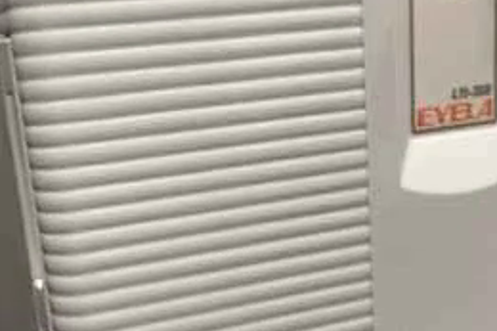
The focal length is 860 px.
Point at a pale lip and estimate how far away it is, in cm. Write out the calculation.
Pixel: (465, 163)
Endpoints: (456, 133), (465, 194)
Size in pixels = sqrt((465 - 456)**2 + (194 - 133)**2) = 62 px
Physical size ~ 2.2 cm
Depth = focal length * physical size / size in pixels = 860 * 2.2 / 62 = 30.5 cm
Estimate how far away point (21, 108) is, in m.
0.255
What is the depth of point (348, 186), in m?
0.293
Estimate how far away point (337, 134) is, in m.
0.288
